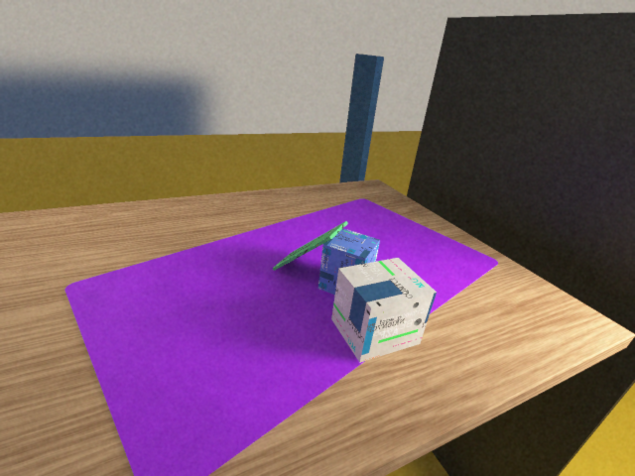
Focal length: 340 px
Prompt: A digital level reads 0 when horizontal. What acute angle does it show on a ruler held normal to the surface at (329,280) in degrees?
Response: 0

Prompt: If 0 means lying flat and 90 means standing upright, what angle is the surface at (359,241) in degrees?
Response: 0

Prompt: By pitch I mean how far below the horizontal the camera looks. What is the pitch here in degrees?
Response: 29

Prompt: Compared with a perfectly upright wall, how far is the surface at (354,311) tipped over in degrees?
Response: 0

